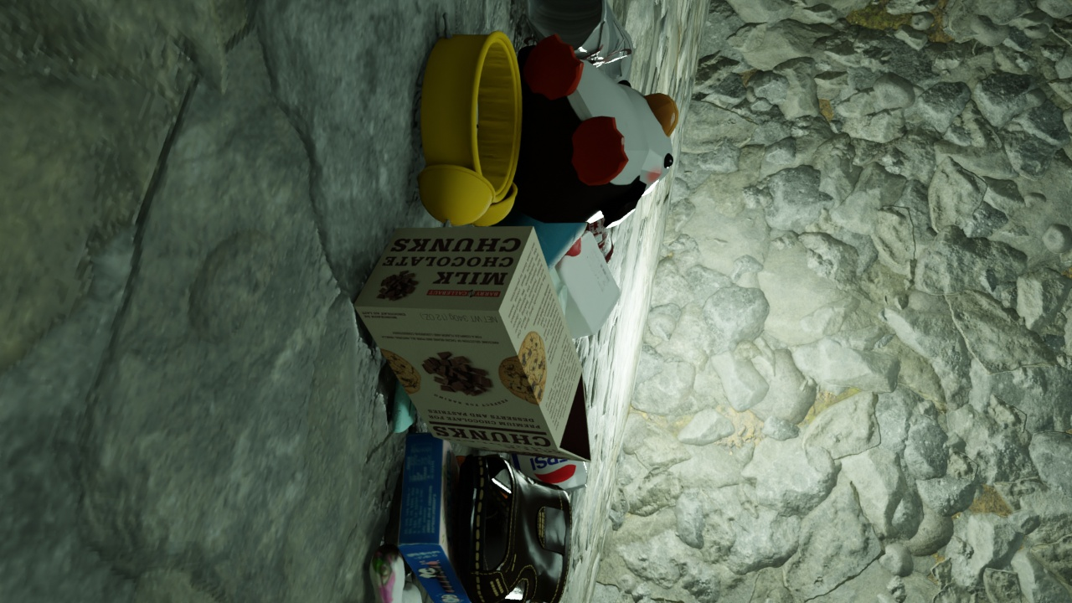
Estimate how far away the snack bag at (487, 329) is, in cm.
52.5
